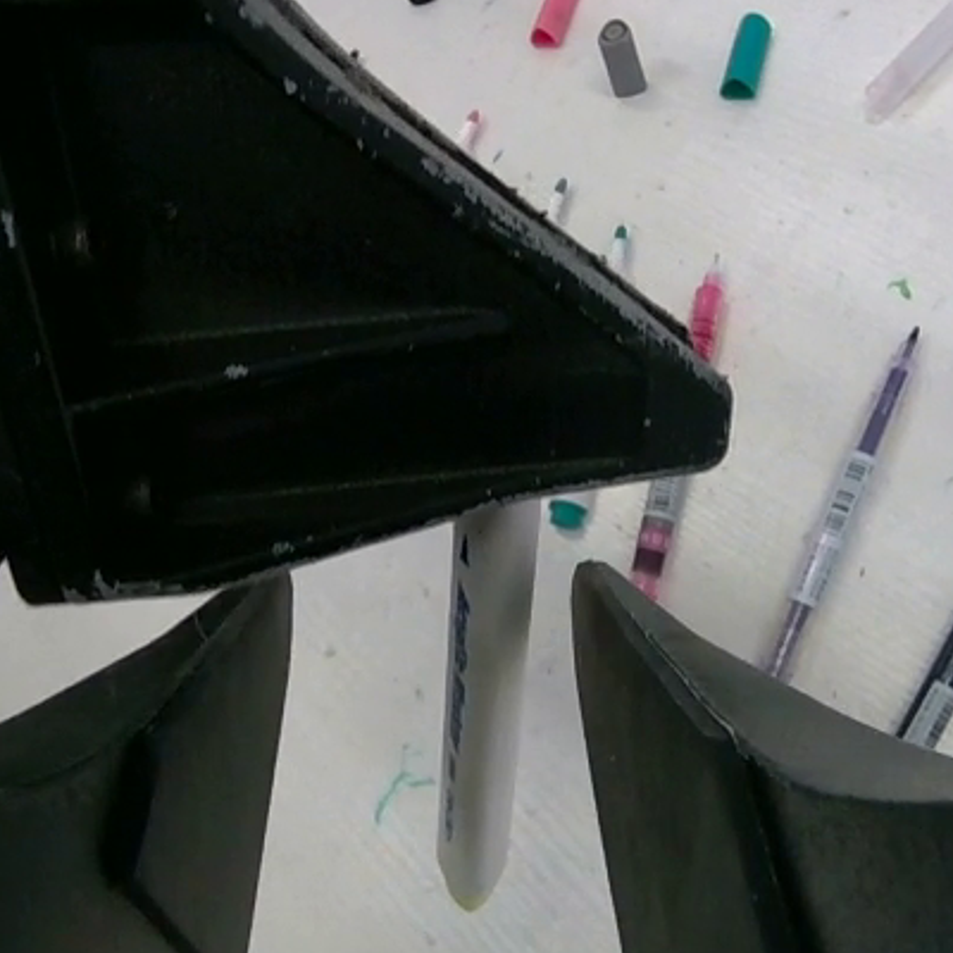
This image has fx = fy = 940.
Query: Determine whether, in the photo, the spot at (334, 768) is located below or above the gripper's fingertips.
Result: below
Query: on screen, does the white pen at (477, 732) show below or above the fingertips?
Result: below
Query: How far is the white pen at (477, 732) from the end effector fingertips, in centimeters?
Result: 3.0
